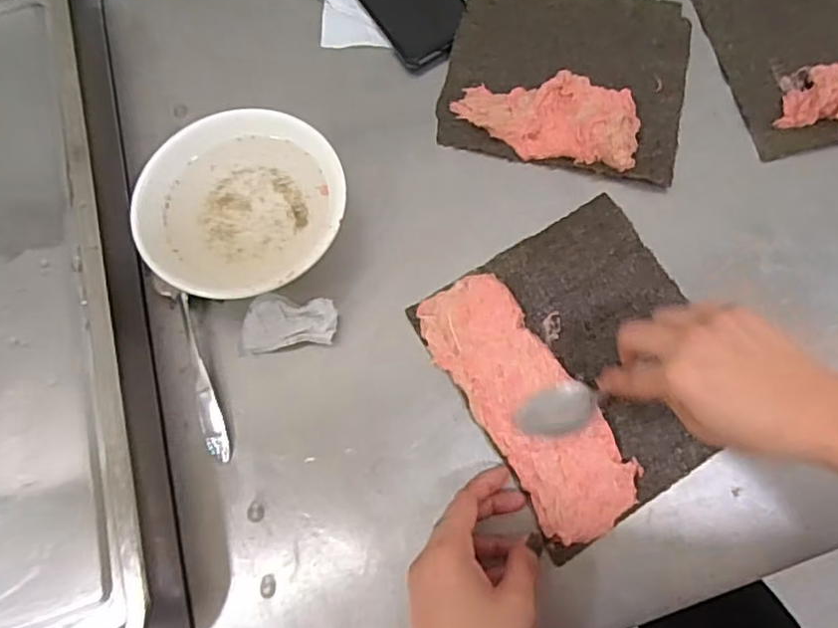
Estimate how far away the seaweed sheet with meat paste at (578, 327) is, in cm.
44.6
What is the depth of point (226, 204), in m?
0.441
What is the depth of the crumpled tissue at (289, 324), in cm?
45.0
